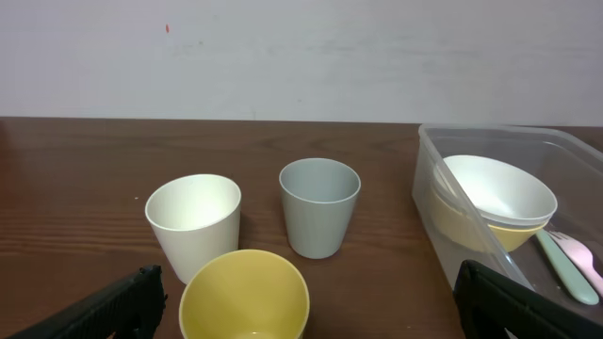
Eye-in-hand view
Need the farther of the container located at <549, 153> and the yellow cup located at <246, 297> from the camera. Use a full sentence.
Looking at the container located at <549, 153> and the yellow cup located at <246, 297>, the one further back is the container.
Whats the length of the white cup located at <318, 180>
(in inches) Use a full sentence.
From one end to the other, the white cup located at <318, 180> is roughly 4.0 inches.
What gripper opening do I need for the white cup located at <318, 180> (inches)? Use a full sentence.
The real width of the white cup located at <318, 180> is roughly 2.5 inches.
